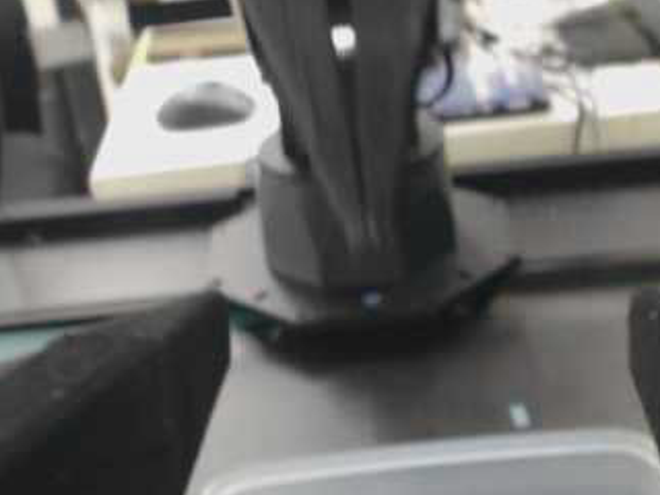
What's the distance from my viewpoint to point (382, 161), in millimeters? The depth is 387mm.
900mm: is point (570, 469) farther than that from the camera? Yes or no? No
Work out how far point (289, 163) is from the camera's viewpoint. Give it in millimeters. Depth: 732mm.
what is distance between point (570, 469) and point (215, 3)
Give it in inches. Just about 9.3in.
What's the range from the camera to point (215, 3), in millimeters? It's 453mm away.
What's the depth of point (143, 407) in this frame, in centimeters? Around 12.0cm.
